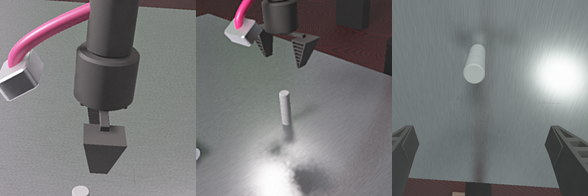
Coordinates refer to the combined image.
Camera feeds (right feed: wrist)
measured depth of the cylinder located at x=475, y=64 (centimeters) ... 13.8
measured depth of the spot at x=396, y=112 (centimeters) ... 25.7
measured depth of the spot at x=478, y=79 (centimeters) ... 14.6
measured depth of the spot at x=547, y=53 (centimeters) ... 21.0
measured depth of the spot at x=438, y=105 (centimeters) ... 25.1
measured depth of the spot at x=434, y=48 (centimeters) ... 20.2
